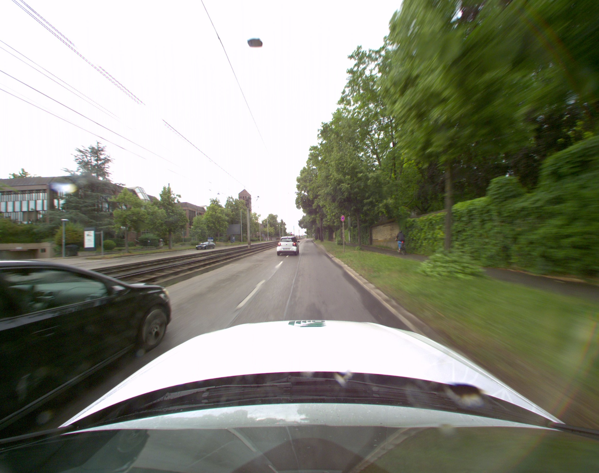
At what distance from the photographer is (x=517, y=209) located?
7804mm

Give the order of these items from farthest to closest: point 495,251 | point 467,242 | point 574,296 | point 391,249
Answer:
point 391,249 → point 467,242 → point 495,251 → point 574,296

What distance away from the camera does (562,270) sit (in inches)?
247

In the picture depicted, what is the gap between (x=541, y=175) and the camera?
7.25m

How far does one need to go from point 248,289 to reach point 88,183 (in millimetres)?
39967

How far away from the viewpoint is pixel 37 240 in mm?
31952

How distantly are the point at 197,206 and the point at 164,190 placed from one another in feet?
115

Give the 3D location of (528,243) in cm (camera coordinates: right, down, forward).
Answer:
(739, 27, 736)

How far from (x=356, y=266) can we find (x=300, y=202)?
83.9 ft

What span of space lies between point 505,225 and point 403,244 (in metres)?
6.70

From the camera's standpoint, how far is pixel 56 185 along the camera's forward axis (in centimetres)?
3108

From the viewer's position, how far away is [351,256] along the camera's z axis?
13.5 meters

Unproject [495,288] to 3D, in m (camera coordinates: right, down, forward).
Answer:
(4.06, 1.12, 4.75)

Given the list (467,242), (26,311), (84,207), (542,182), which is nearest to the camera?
(26,311)

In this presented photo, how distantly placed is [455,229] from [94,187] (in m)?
47.9

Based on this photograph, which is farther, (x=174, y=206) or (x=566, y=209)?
(x=174, y=206)

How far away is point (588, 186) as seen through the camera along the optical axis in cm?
575

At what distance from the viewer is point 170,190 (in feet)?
120

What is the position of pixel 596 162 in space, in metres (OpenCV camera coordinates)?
(7.63, -1.88, 5.84)

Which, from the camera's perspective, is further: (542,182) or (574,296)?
(542,182)

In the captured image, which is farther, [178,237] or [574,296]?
[178,237]

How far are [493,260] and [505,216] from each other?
5.41ft

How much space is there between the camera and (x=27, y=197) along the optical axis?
3796cm
